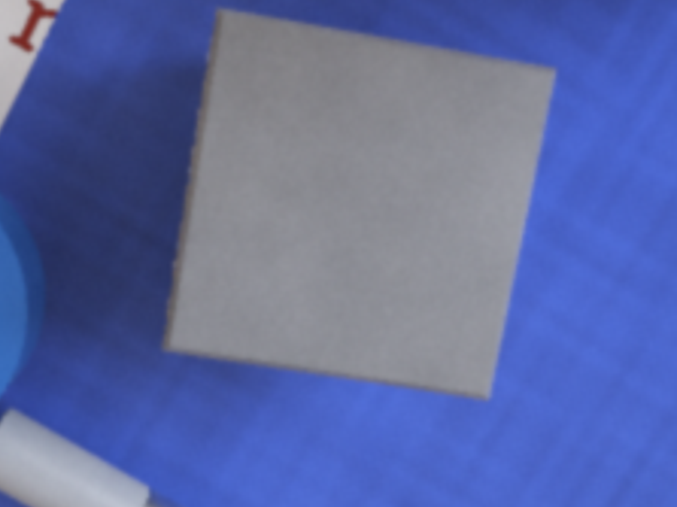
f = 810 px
Which of these two is further from the camera: the battery @ (101, 502), the block @ (356, 204)?
the battery
please estimate depth for the spot at pixel (505, 28)
Round it.
7 inches
Can you tell how far the spot at pixel (541, 256) is from the camera? Round it.
7 inches
Under 8.8 inches from the camera, the spot at pixel (505, 493)?
yes
Tell me the distance between the battery @ (101, 502) and the block @ (356, 204). Round it.
3 inches
Tell me the distance from the viewpoint to the spot at pixel (153, 110). Round it.
6 inches
what is distance between the spot at pixel (541, 256) and the spot at pixel (86, 417)
Round it.
4 inches
